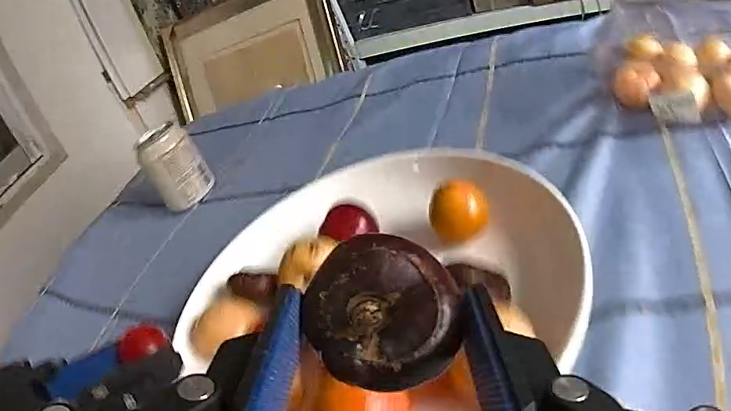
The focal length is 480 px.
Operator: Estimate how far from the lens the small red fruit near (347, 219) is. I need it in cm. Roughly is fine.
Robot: Approximately 31 cm
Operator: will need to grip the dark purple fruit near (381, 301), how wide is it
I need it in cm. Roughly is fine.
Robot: Approximately 4 cm
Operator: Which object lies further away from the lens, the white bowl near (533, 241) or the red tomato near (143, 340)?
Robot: The white bowl
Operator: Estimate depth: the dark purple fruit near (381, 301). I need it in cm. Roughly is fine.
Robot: Approximately 11 cm
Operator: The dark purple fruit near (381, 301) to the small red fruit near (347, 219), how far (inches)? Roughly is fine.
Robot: Approximately 8 in
